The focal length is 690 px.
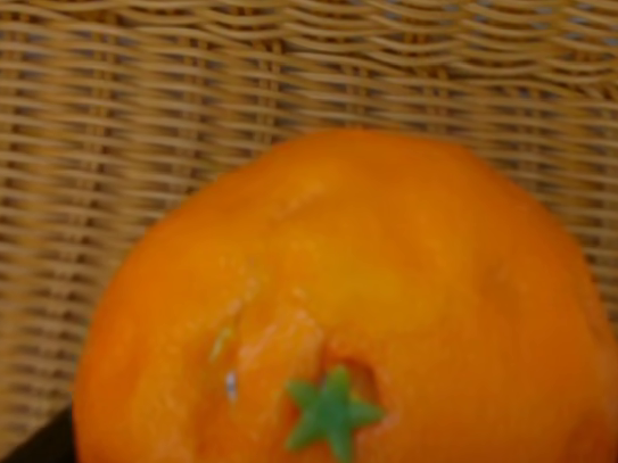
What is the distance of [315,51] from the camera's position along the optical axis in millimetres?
199

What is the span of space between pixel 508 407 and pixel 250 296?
32mm

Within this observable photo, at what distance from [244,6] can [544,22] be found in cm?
8.2

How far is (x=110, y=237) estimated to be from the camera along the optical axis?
0.202 m

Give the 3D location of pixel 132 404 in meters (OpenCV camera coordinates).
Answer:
(-0.021, 0.020, 0.082)

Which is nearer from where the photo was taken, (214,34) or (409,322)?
(409,322)

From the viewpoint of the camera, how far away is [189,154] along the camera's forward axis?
0.203 meters

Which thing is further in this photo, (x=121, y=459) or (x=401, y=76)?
(x=401, y=76)

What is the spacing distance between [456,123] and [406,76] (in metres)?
0.020

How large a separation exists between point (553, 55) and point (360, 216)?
135 millimetres

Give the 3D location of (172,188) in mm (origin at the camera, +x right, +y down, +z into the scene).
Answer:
(-40, -13, 202)

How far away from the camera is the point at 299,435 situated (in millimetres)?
78

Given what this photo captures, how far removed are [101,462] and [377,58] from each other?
14.4cm

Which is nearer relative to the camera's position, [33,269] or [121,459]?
[121,459]

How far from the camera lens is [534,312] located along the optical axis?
81 millimetres

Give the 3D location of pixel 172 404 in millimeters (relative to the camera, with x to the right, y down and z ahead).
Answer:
(-15, 20, 80)

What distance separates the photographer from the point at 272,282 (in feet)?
0.268

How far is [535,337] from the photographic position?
0.262ft

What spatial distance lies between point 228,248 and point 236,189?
12mm

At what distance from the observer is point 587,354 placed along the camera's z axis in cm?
8.3

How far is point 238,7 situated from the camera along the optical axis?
194 millimetres
